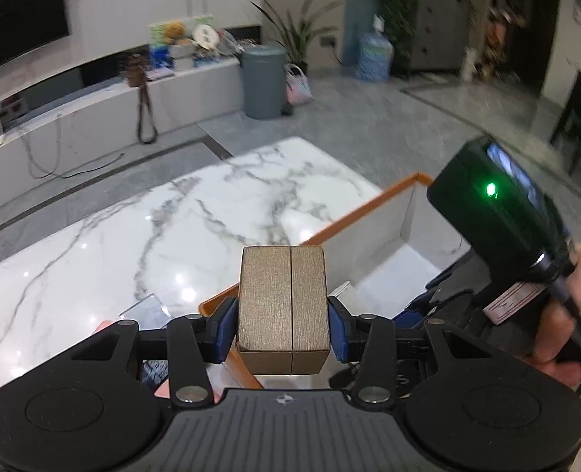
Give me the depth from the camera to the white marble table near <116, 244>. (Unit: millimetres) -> Looks like 417 millimetres.
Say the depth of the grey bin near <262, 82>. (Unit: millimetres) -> It's about 1516 millimetres away.
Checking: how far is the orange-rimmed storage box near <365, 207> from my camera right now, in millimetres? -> Looks like 313 millimetres.
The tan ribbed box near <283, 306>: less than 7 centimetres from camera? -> no
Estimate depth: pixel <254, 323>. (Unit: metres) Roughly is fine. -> Its depth is about 0.13 metres.
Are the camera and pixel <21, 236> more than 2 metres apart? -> no
